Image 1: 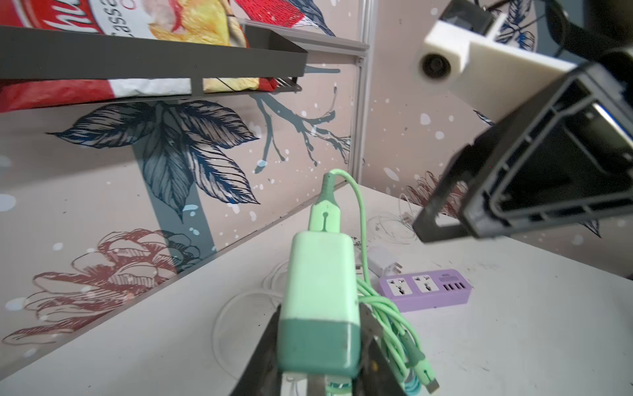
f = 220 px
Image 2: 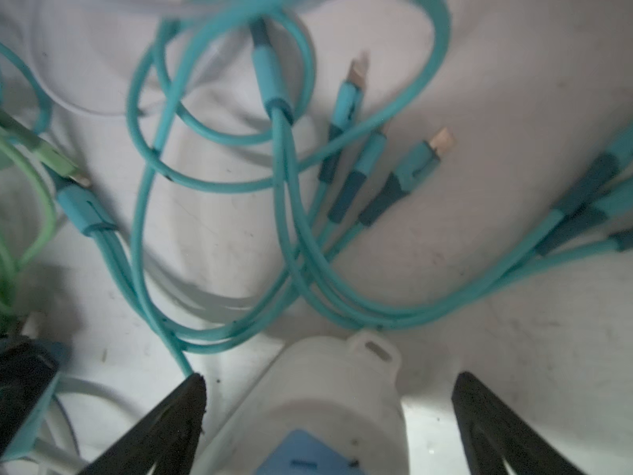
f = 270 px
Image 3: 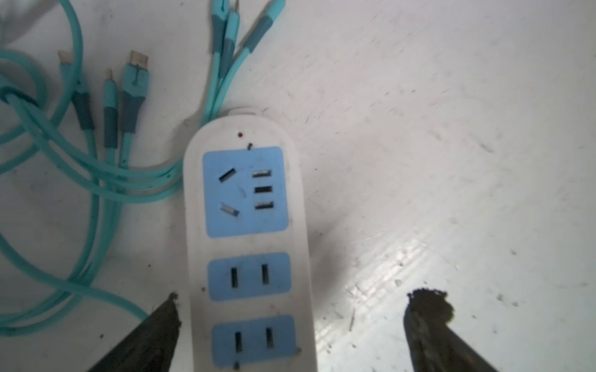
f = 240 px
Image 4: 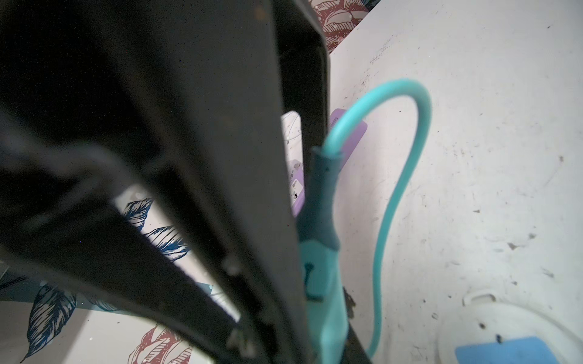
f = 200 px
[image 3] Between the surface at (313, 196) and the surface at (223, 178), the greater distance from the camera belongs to the surface at (313, 196).
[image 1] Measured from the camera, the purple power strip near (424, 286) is 38.9 centimetres away.
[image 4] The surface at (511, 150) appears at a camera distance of 13.5 centimetres.
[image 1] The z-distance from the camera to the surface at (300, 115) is 63.3 centimetres.
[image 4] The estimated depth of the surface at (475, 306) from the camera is 11.9 centimetres.
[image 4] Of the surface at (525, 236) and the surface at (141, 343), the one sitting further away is the surface at (141, 343).
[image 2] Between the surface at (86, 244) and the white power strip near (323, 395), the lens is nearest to the white power strip near (323, 395).
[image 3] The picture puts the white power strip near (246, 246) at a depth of 10.0 centimetres.
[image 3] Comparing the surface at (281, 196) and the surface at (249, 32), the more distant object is the surface at (249, 32).
